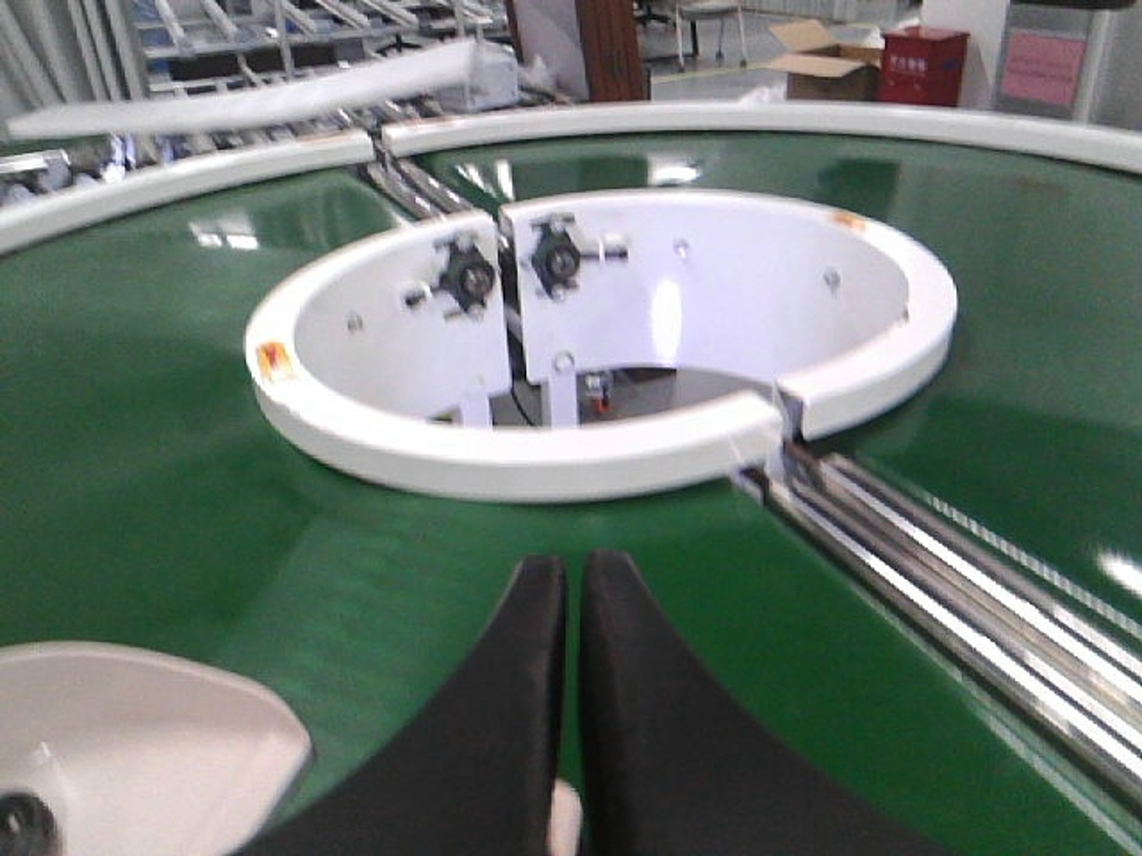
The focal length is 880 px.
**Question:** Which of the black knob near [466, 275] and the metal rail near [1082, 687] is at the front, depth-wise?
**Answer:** the metal rail

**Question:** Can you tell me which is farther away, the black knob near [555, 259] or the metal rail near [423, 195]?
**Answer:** the metal rail

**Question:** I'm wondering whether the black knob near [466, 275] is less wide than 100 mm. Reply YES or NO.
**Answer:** YES

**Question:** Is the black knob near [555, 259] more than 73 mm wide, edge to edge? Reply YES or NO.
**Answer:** NO

